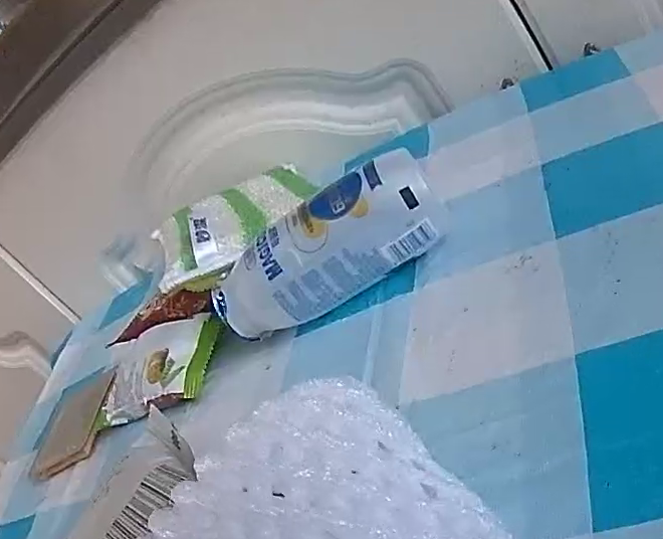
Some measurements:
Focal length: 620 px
From the lens, the surface at 147,352 is about 11.3 in away.
The distance between the lens and the surface at 32,197 is 17.0 in.
The surface at 493,18 lies at roughly 12.5 in from the camera.
The estimated depth of the surface at 21,239 from the camera is 18.0 in.
